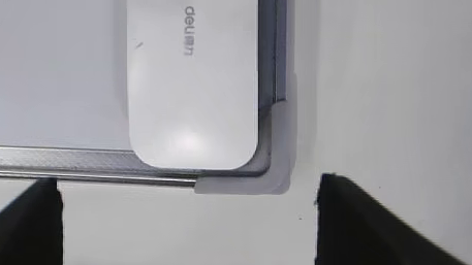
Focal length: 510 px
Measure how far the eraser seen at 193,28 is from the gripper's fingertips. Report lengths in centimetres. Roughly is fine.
Roughly 13 centimetres

